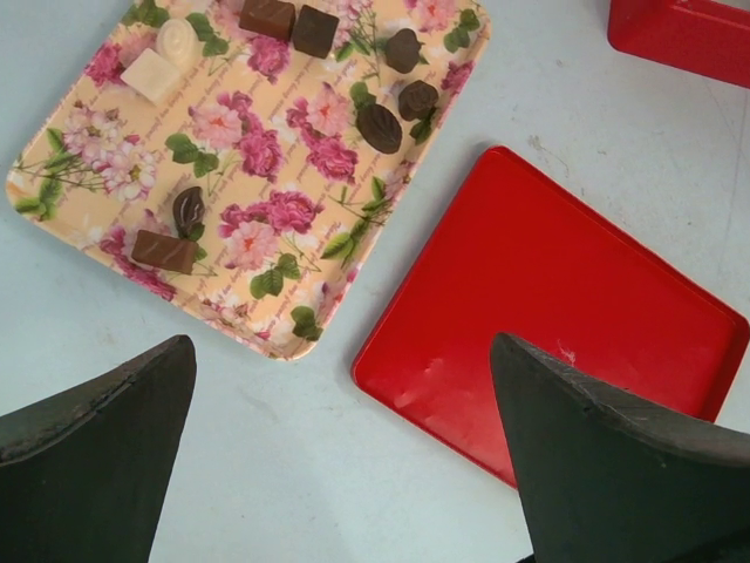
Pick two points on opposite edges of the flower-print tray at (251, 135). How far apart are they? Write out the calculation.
Physical size ≈ 21.5 cm
Edges: (112, 31), (399, 196)
Apparent size = √((399 - 112)² + (196 - 31)²) = 331 px
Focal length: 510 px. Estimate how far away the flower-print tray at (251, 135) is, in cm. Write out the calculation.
Depth = focal length × physical size / apparent size = 510 × 21.5 / 331 = 33.1 cm
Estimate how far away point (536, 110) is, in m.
0.382
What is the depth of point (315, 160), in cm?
34.4
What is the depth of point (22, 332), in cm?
30.5
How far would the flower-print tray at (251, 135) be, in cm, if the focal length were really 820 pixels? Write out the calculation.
Depth = focal length × physical size / apparent size = 820 × 21.5 / 331 = 53.3 cm
